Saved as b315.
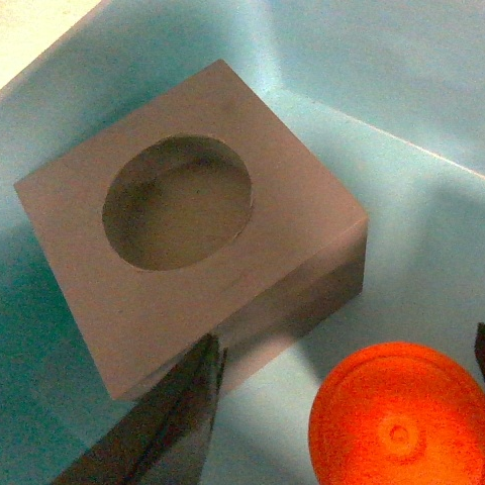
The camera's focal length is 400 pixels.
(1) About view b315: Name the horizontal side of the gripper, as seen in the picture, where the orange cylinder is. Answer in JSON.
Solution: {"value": "right"}
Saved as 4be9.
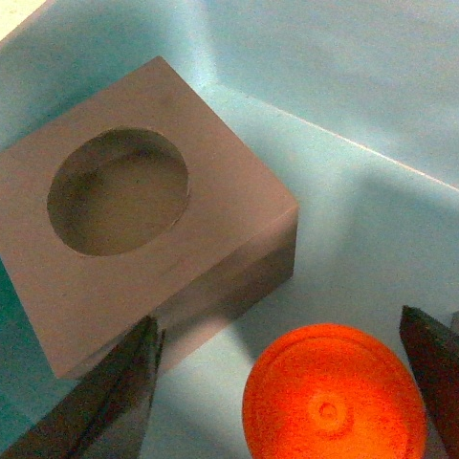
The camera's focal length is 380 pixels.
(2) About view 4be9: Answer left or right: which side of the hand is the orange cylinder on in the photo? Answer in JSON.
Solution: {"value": "right"}
